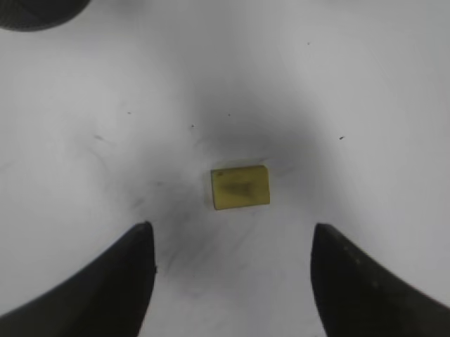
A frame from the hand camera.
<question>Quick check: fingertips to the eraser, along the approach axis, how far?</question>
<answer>Close to 7.2 cm.</answer>
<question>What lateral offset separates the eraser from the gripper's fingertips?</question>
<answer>Roughly 0.6 cm to the right for the eraser.</answer>
